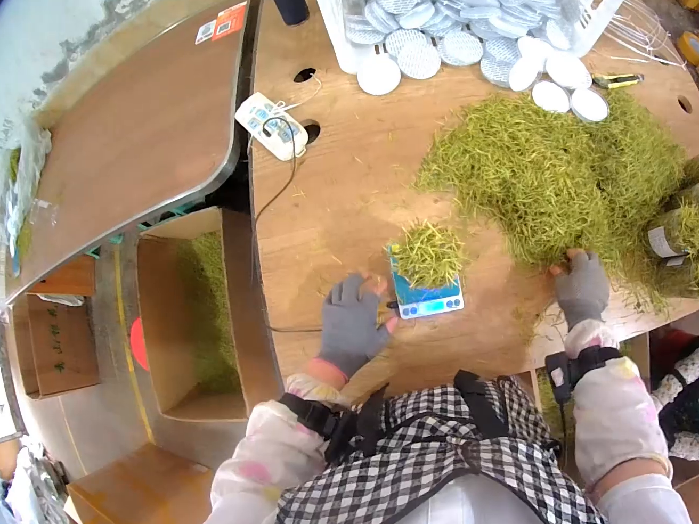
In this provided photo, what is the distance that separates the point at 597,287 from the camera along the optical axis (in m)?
0.39

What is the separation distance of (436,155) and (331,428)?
18.40 inches

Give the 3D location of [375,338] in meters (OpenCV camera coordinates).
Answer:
(0.035, 0.106, 0.446)

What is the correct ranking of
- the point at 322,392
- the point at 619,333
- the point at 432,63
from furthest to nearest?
the point at 432,63, the point at 619,333, the point at 322,392

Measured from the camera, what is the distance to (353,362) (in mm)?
428

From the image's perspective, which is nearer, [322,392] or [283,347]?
[322,392]

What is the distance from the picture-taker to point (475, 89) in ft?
1.80

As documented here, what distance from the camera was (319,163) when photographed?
594 mm

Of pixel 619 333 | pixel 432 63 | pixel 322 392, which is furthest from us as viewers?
pixel 432 63

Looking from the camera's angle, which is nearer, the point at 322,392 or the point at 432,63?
the point at 322,392

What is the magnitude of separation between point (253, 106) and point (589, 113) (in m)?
0.69

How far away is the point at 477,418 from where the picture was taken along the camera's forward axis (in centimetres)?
32.0

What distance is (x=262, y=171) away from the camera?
0.62 metres

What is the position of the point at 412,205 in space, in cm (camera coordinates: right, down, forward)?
(10.7, -9.7, 55.1)

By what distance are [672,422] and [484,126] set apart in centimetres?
125.1

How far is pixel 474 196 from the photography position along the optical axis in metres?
0.51

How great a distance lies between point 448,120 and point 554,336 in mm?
444

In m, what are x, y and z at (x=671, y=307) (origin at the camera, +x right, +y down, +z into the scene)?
(0.649, 0.091, 0.422)

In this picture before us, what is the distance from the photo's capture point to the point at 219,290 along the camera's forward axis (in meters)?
1.39

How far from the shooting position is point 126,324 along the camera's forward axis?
1561mm

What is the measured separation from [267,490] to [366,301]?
11.19 inches

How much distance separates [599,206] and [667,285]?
22.7cm
